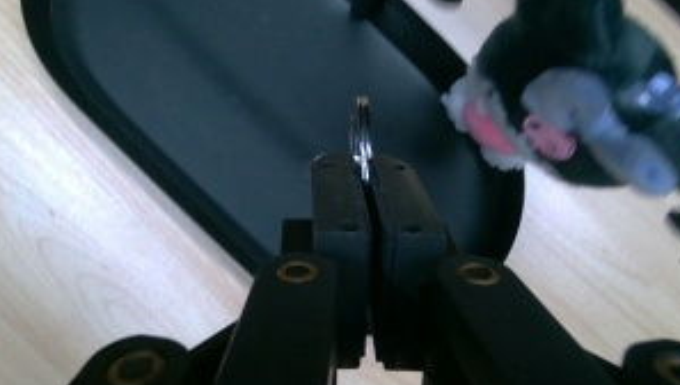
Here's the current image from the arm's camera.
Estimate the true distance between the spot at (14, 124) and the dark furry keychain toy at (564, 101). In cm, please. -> 27.3 cm
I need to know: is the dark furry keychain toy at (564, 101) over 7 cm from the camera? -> yes
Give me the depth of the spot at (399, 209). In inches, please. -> 3.4 in
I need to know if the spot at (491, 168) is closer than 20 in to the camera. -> yes
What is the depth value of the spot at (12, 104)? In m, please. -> 0.265 m
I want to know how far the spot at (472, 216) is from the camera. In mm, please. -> 288 mm
